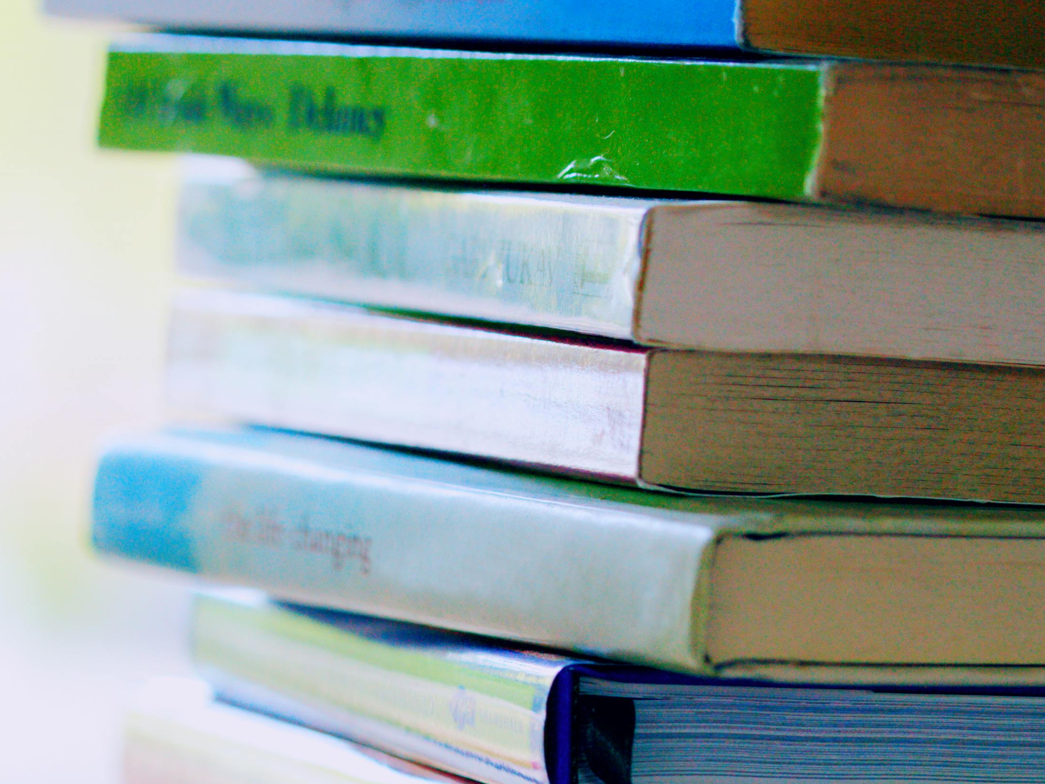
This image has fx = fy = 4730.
[request] What's the distance from my viewpoint to the green book spine @ (477, 117)?
Options: 10.5 cm | 20.6 cm | 40.5 cm | 79.6 cm
[reply] 79.6 cm
[request] What is the depth value of the teal book spine @ (415, 540)?
Options: 122.9 cm | 186.7 cm | 80.9 cm
[reply] 80.9 cm
[request] Looking at this photo, what's the depth of point (1036, 169)?
Options: 74.8 cm | 37.5 cm | 18.8 cm
[reply] 74.8 cm
